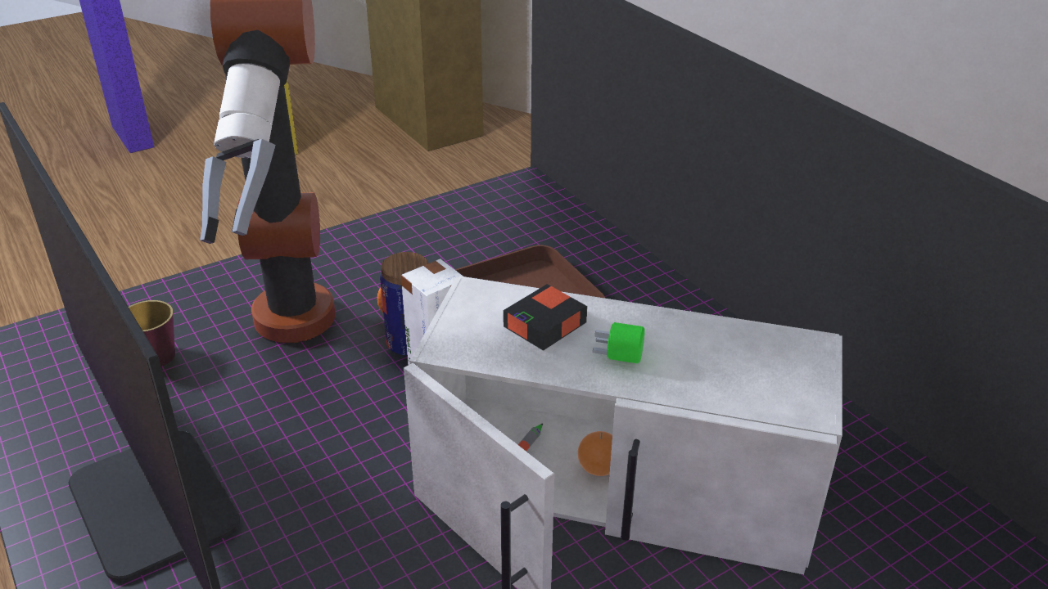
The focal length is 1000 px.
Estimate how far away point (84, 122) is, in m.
4.334
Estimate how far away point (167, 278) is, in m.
1.738
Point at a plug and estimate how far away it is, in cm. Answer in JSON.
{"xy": [621, 342], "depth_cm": 118.0}
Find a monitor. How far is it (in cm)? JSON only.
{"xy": [137, 407], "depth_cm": 104.8}
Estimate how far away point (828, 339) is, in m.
1.243
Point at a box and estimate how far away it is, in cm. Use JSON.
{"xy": [544, 316], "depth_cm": 123.3}
